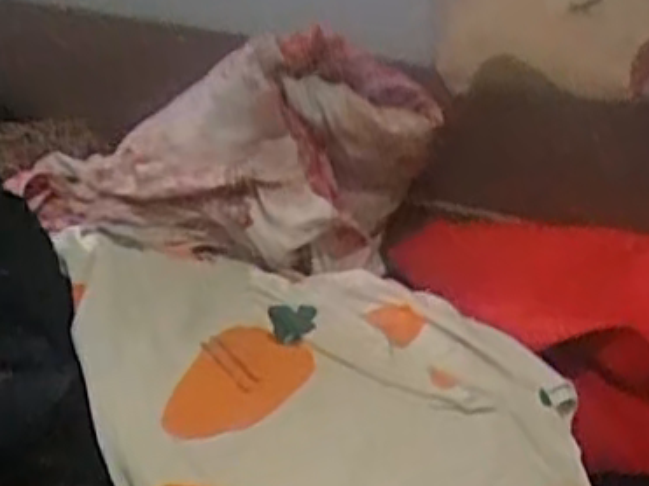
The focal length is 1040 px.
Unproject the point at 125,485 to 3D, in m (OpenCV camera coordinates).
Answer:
(-0.142, 0.173, 0.756)

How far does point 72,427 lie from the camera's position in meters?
0.765

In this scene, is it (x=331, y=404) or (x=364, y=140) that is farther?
(x=364, y=140)

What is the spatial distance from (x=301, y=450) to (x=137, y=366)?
15.8 centimetres

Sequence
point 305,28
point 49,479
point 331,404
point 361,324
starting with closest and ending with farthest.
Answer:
point 49,479
point 331,404
point 361,324
point 305,28

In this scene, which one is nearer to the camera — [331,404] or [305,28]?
[331,404]

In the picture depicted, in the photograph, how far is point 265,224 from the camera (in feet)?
3.596

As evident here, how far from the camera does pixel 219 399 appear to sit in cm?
85.1

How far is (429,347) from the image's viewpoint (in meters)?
0.928

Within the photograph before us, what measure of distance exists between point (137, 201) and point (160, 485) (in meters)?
0.471

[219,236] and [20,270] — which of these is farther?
[219,236]

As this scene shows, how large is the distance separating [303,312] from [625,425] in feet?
1.149

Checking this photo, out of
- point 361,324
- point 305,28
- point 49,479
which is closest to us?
point 49,479

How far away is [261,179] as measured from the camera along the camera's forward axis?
111.6 centimetres

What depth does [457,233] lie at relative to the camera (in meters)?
1.158

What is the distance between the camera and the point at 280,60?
3.701 feet

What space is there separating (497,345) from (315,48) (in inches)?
15.43

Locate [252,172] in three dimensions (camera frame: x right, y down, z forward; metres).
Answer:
(-0.076, -0.076, 1.113)

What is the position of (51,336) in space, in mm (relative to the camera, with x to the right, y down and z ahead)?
(-215, 74, 836)

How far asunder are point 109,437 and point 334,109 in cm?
50.7

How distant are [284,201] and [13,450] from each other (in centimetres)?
45.6

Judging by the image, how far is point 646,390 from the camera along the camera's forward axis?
1031 mm

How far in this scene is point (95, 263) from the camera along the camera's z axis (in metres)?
0.939
